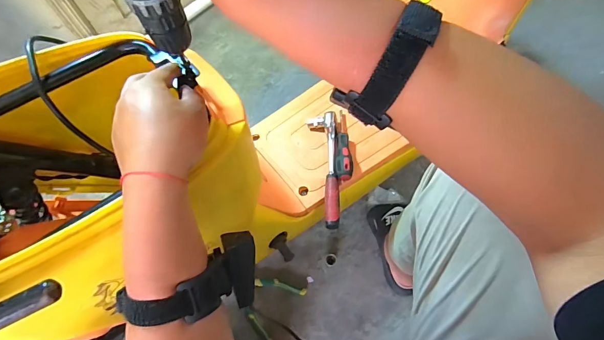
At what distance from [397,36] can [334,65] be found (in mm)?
44

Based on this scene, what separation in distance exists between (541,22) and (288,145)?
133.4 centimetres

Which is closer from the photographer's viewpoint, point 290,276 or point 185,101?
point 185,101

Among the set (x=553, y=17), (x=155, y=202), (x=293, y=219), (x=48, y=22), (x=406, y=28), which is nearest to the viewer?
(x=406, y=28)

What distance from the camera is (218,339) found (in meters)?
0.323

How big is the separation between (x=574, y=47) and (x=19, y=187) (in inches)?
71.42

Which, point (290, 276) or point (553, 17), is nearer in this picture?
point (290, 276)

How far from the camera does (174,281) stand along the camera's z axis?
292mm

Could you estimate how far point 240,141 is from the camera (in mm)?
408

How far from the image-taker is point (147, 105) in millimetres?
310

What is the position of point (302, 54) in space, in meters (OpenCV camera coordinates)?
(0.001, -0.076, 0.227)

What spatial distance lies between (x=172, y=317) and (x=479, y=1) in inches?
25.20

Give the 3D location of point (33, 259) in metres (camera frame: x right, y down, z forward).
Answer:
(-0.219, 0.073, 0.304)

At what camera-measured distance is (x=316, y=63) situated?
0.225m

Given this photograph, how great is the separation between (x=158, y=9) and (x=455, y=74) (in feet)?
0.841

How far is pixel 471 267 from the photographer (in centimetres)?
39.3

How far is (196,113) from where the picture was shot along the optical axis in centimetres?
32.5

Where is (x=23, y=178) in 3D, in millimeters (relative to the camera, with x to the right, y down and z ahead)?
(-363, 11, 486)

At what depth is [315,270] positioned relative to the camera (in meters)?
0.873

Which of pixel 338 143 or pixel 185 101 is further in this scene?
pixel 338 143

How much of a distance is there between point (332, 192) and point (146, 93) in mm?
402

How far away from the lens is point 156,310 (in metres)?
0.288

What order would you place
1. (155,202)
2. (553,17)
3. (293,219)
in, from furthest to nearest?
(553,17) → (293,219) → (155,202)
